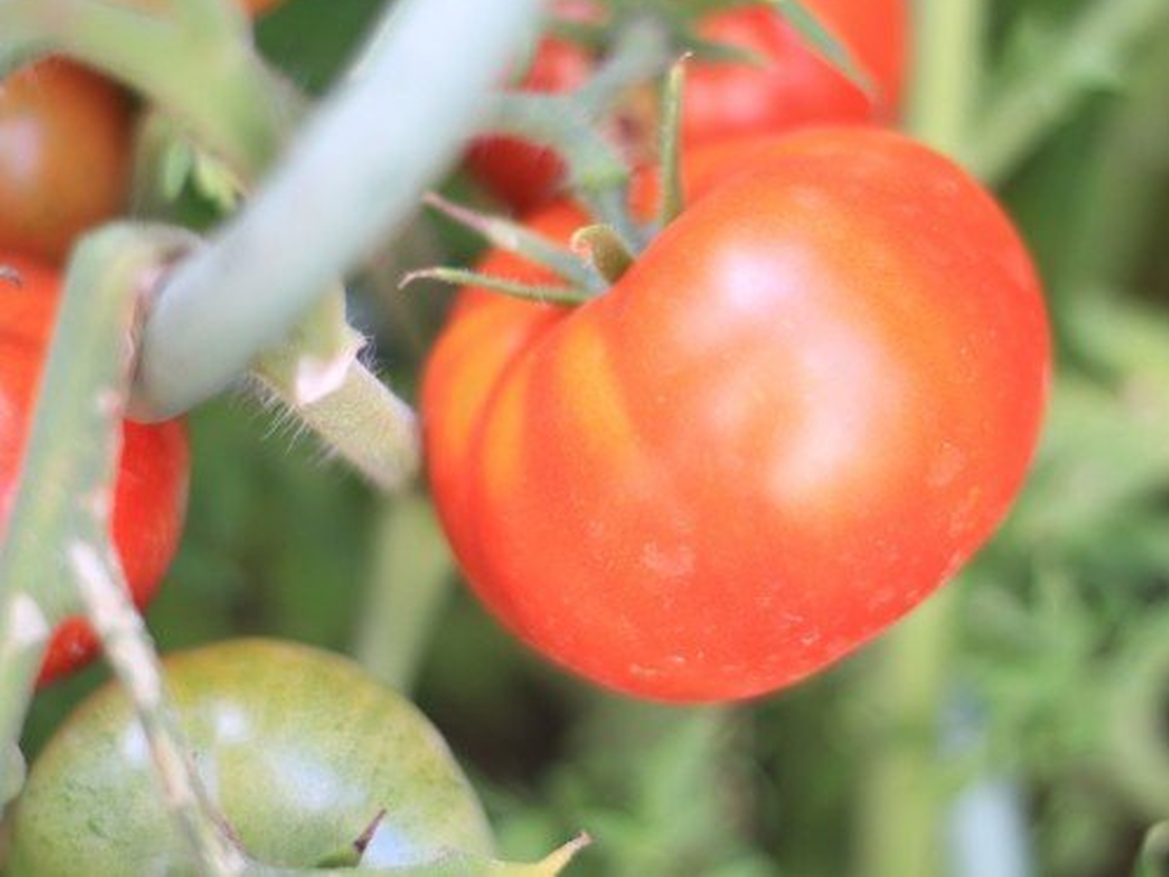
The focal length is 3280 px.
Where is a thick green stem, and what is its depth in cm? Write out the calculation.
Position in the image: (344, 396)
Edges: (295, 330), (410, 483)
Apparent size = √((410 - 295)² + (483 - 330)²) = 191 px
Actual size ≈ 2.0 cm
Distance = focal length × actual size / apparent size = 3280 × 2.0 / 191 = 34.3 cm
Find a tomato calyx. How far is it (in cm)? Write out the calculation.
Position in the image: (589, 240)
Edges: (403, 285), (678, 165)
Apparent size = √((678 - 403)² + (285 - 165)²) = 300 px
Actual size ≈ 3.3 cm
Distance = focal length × actual size / apparent size = 3280 × 3.3 / 300 = 36.1 cm
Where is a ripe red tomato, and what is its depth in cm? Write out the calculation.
Position in the image: (749, 422)
Edges: (481, 596), (1021, 248)
Apparent size = √((1021 - 481)² + (596 - 248)²) = 642 px
Actual size ≈ 7.0 cm
Distance = focal length × actual size / apparent size = 3280 × 7.0 / 642 = 35.8 cm
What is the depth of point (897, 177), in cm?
36.6
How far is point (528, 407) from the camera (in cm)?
35.8
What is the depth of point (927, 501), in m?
0.36
